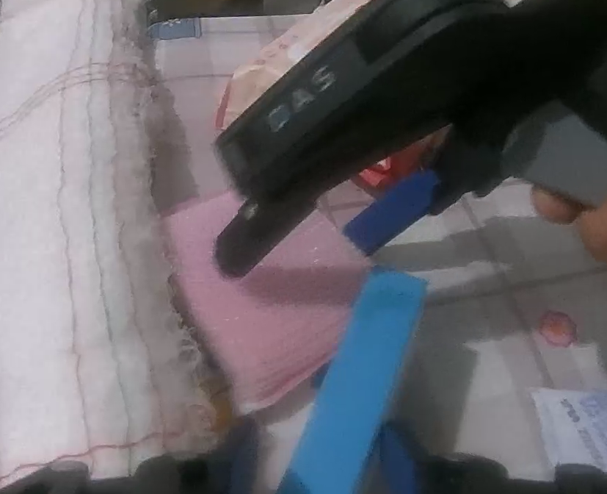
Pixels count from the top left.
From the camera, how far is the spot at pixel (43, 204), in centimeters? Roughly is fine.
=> 23 centimeters
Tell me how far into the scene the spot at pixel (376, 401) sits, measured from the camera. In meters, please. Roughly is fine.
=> 0.16 meters
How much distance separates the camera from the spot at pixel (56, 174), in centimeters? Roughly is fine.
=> 24 centimeters
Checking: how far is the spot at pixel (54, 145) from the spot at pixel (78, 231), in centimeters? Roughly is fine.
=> 7 centimeters
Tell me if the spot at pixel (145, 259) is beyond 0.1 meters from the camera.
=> yep
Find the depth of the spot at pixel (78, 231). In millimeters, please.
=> 213 millimeters
